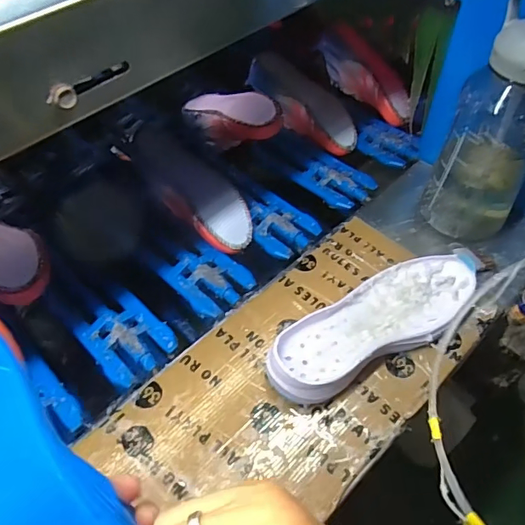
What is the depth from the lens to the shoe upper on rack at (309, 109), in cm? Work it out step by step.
Opposite edges: (250, 67), (355, 146)
True size parallel to the image plane ≈ 24.0 cm
Apparent size = sqrt((355 - 250)^2 + (146 - 67)^2) = 131 px
Focal length ≈ 480 px
Distance from the camera = focal length * true size / apparent size = 480 * 24.0 / 131 = 87.9 cm
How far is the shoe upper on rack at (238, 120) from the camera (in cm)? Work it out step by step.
Opposite edges: (190, 124), (276, 103)
True size parallel to the image plane ≈ 14.8 cm
Apparent size = sqrt((276 - 190)^2 + (124 - 103)^2) = 89 px
Distance from the camera = focal length * true size / apparent size = 480 * 14.8 / 89 = 79.8 cm
